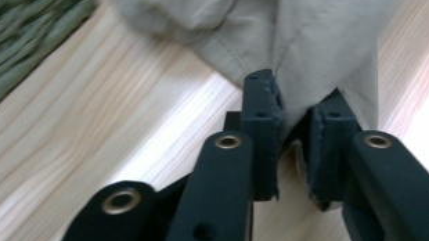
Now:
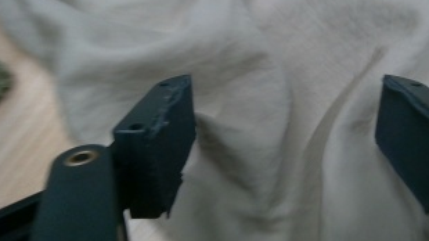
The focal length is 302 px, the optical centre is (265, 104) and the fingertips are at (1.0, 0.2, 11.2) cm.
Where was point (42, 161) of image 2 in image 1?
[125, 72]
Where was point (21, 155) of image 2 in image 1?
[107, 69]
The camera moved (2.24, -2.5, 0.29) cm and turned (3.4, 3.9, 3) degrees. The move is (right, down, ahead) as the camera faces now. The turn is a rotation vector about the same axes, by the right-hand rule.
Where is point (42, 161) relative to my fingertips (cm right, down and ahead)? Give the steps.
Same point in image 1: (125, 72)
Lens distortion: small
With the camera's turn undone = (125, 72) rotated by (-3.4, -3.9, -3) degrees = (99, 97)
Shift in y = 97 - 161 = -64 px
Pixels from centre = 97 - 104 = -7 px
Depth = (focal length · move down - pixels from centre · move ahead) / shift = (302 · (-2.5) - (-7) · 0.29) / (-64) = (-755 - (-2.03)) / (-64) = -752.97 / (-64) = 11.8 cm
Right of the camera ≈ -8.9 cm
Down from the camera ≈ 2.3 cm
From the fingertips = (right, down, depth) - fingertips = (-8.9, 2.3, 11.8) - (1.0, 0.2, 11.2) = (-9.9, 2.1, 0.6) cm
Would closing now pinch that exact spot? no
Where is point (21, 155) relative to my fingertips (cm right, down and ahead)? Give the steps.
Same point in image 1: (107, 69)
Lens distortion: small
With the camera's turn undone = (107, 69) rotated by (-3.4, -3.9, -3) degrees = (79, 95)
Shift in y = 95 - 155 = -60 px
Pixels from centre = 95 - 104 = -9 px
Depth = (focal length · move down - pixels from centre · move ahead) / shift = (302 · (-2.5) - (-9) · 0.29) / (-60) = (-755 - (-2.61)) / (-60) = -752.39 / (-60) = 12.5 cm
Right of the camera ≈ -10.3 cm
Down from the camera ≈ 2.2 cm
From the fingertips = (right, down, depth) - fingertips = (-10.3, 2.2, 12.5) - (1.0, 0.2, 11.2) = (-11.3, 2.0, 1.3) cm
Would closing now pinch that exact spot? no
